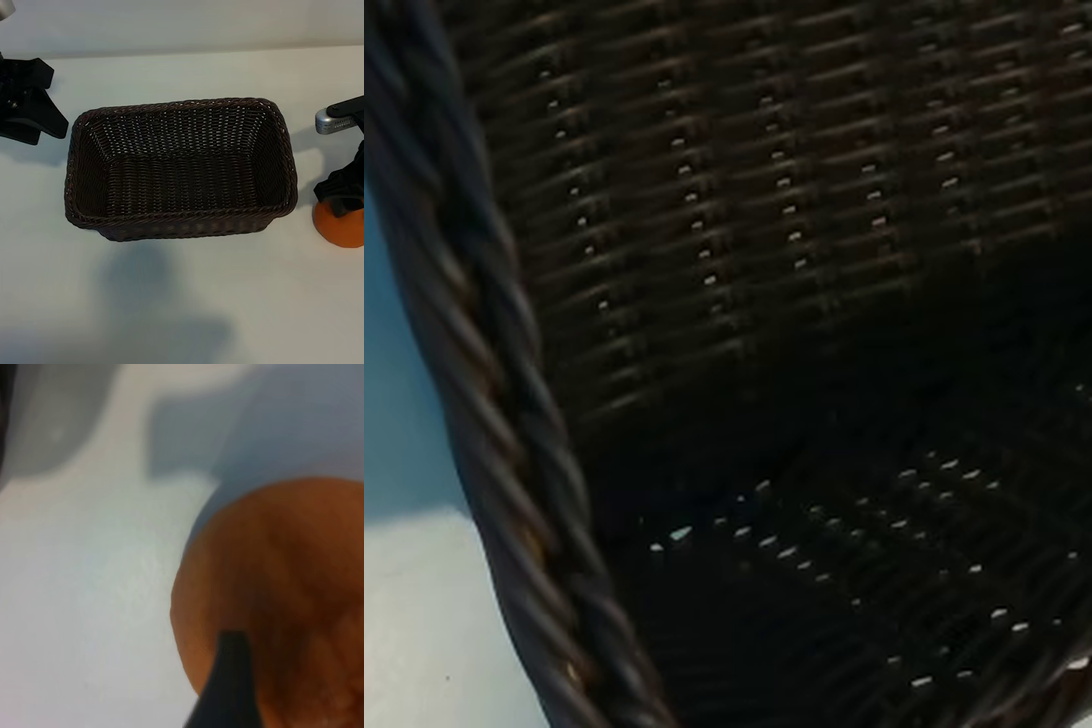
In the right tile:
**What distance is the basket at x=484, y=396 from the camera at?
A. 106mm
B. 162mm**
B

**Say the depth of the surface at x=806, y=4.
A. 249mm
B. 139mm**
A

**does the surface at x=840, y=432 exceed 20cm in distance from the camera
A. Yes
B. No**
A

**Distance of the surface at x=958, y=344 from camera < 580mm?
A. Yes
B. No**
A

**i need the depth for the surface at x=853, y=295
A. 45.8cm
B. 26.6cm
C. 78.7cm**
B

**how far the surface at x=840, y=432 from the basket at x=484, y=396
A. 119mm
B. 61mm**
A

